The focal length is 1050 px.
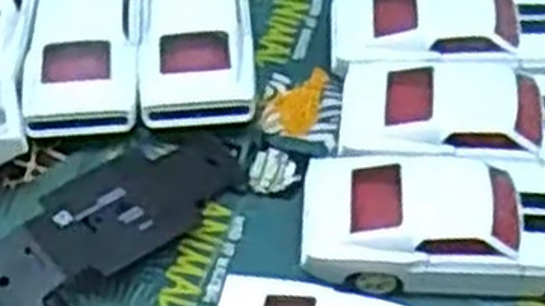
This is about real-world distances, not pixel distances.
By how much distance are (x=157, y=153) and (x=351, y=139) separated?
0.281 ft

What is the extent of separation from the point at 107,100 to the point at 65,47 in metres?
0.04

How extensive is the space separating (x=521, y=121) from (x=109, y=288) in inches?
7.33

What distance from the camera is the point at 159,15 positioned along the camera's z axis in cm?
49.3

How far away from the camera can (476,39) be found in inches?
18.87

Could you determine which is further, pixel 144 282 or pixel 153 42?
pixel 153 42

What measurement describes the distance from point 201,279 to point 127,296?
1.23 inches

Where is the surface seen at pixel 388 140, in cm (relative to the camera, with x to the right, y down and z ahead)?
(4.9, -0.5, 44.3)

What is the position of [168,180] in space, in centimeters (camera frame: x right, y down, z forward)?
(-4.5, 1.2, 45.3)

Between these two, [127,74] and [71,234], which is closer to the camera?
[71,234]

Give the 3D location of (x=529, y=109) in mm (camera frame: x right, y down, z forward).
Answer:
(109, -19, 451)

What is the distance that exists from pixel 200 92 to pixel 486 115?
0.13 metres

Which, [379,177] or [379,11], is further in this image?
[379,11]

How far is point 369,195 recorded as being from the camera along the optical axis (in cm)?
42.2

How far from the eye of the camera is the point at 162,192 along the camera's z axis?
0.45 metres

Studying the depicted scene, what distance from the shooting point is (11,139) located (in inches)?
17.50

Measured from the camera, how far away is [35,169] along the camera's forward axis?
1.572ft

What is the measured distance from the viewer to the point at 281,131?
1.590ft

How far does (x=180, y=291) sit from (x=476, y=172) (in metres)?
0.13

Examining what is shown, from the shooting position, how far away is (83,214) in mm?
432

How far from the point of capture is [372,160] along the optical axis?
434mm
